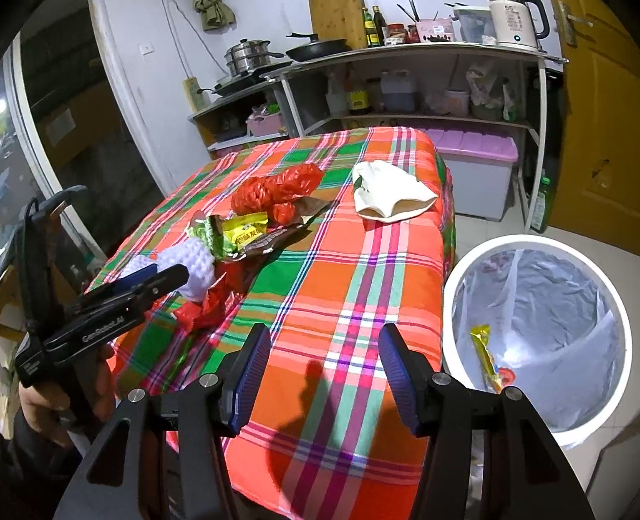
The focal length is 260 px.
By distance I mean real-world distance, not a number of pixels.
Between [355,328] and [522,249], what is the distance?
0.244 metres

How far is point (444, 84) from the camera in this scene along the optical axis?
0.917 metres

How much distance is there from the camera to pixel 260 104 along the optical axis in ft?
3.821

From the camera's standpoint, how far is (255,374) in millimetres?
90

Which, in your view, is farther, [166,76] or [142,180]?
[142,180]

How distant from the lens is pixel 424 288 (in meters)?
0.187

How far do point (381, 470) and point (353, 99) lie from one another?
1.354 m

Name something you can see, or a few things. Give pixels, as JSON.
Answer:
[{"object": "lined bin", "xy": [612, 302]}]

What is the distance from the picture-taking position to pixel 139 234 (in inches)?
17.60

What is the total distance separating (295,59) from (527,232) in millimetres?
1267

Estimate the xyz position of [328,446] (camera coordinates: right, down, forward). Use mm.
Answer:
(4, 109, 121)

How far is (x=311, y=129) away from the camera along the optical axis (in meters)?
1.122

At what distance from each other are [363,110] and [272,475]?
4.478 ft

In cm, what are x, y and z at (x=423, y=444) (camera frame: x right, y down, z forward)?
(6.0, 10.7, 11.1)

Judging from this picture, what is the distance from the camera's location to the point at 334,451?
0.118m

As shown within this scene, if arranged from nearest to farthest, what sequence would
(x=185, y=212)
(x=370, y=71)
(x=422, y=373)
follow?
(x=422, y=373) → (x=185, y=212) → (x=370, y=71)

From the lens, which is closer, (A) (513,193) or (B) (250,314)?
(B) (250,314)

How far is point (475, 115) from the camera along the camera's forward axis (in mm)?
835
